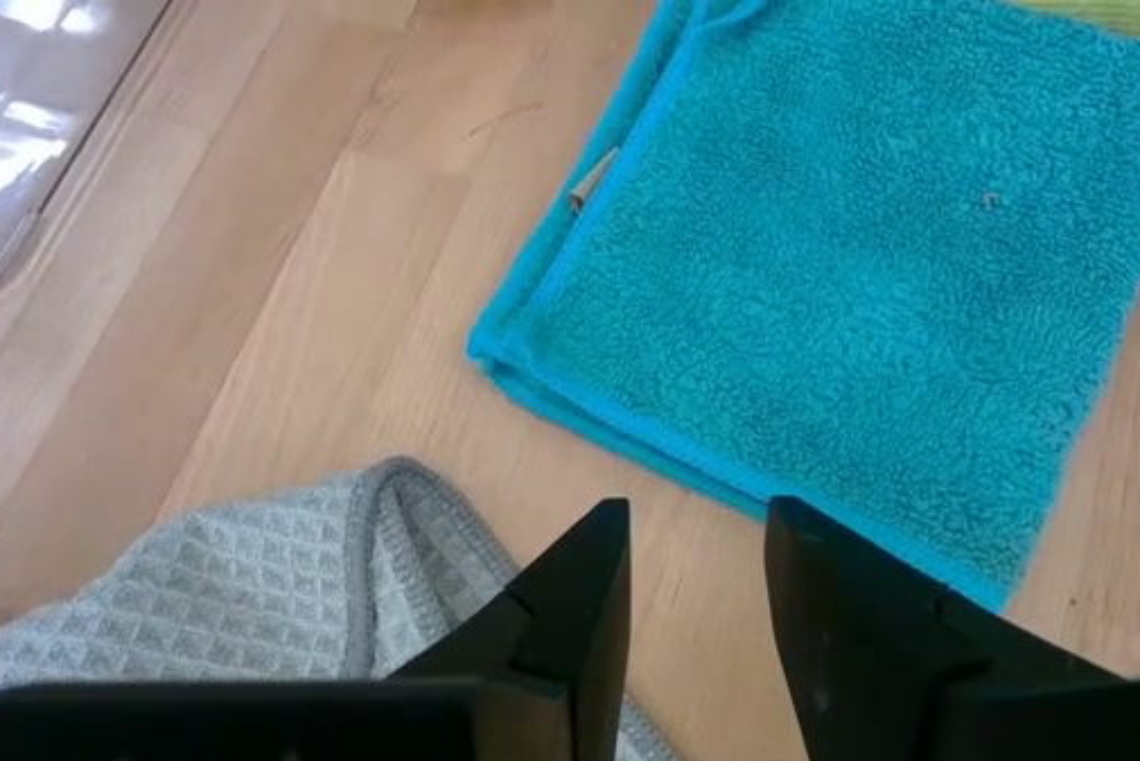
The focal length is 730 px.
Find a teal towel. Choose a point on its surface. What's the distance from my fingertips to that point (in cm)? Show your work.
Where the fingertips would meet: pixel (694, 540), depth ≈ 11.0 cm
Teal towel: pixel (858, 272), depth ≈ 18.6 cm
Forward = object depth - fingertip depth = 18.6 - 11.0 = 7.6 cm
Right of the fingertips ≈ 4.9 cm
Down from the fingertips ≈ -5.5 cm
Distance = √(forward² + right² + down²) = √(7.6² + 4.9² + (-5.5)²) = 10.6 cm
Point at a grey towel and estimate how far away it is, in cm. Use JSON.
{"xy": [240, 615], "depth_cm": 17.1}
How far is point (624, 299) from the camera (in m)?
0.192
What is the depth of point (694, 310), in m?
0.187
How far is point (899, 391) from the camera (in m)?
0.174
